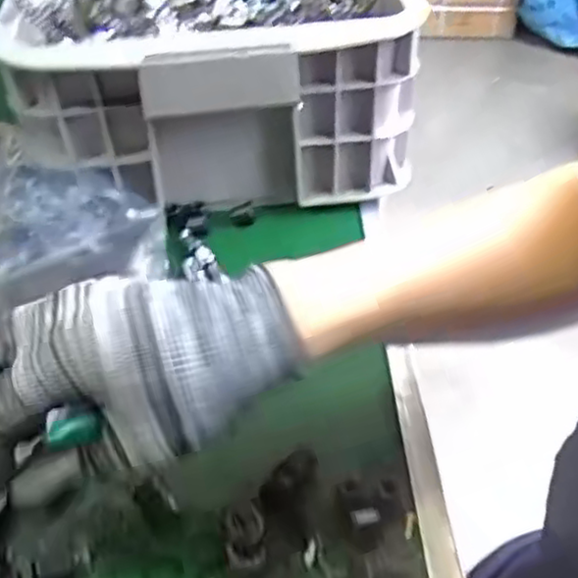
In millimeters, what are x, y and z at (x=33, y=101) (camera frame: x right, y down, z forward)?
(-164, -121, 451)

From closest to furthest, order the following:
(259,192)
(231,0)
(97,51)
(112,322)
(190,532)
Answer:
1. (112,322)
2. (190,532)
3. (97,51)
4. (259,192)
5. (231,0)

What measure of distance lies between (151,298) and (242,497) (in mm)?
134

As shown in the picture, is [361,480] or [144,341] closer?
[144,341]

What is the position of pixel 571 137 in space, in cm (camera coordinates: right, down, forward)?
(77.1, -41.3, 190.5)

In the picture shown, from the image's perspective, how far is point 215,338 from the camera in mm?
280

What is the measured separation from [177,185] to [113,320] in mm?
264

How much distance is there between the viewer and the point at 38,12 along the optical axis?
46.8 cm

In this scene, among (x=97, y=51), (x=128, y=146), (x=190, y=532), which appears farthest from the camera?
(x=128, y=146)

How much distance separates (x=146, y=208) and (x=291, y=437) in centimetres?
19.8

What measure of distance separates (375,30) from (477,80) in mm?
1615

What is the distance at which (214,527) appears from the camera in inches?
14.29

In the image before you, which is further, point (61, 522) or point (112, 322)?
point (61, 522)

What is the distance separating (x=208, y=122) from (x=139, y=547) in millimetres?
259

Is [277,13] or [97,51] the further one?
[277,13]

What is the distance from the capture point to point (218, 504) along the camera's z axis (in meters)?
0.367

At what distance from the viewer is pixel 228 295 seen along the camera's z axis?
29.7cm

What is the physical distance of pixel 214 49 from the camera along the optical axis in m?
0.429

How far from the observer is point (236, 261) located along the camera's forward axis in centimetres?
54.8

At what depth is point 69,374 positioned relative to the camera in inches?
10.24

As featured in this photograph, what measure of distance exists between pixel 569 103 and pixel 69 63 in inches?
70.34

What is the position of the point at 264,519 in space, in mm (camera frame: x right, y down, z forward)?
(-12, 115, 364)

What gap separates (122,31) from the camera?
0.521 meters
